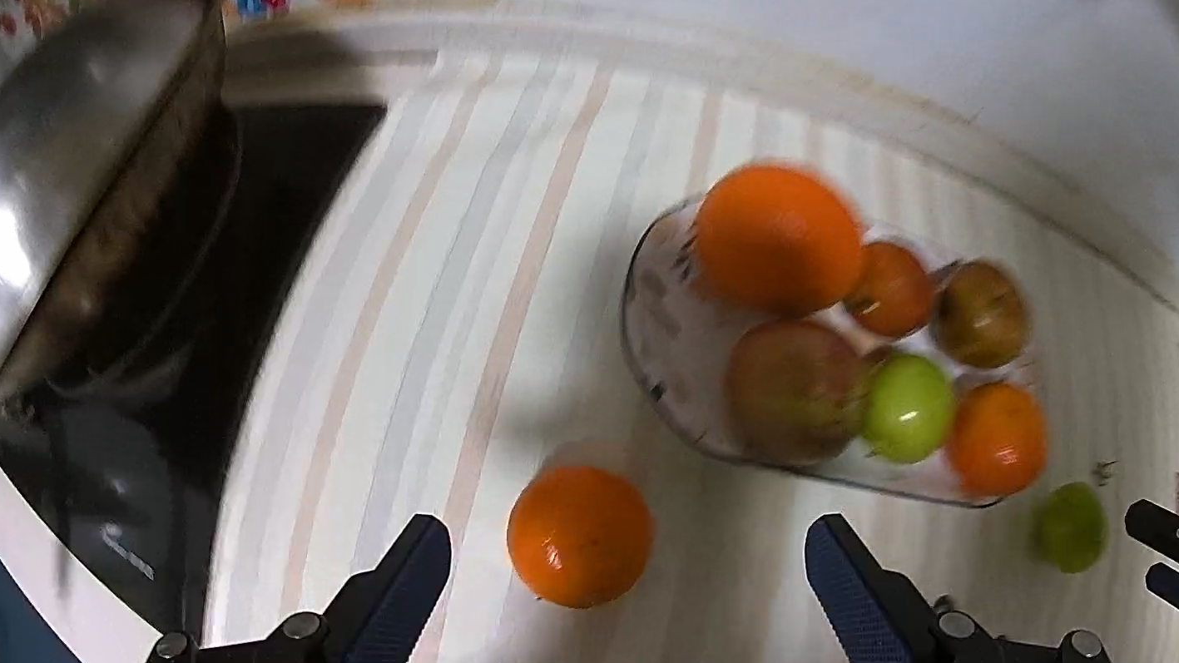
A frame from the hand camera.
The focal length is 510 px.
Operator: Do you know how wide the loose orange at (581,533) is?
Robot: 6.2 cm wide.
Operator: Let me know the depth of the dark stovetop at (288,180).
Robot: About 28.7 cm from the camera.
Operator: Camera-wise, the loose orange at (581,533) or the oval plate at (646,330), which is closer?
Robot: Pretty sure it's the loose orange.
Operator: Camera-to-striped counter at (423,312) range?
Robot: Looks like 26.9 cm.
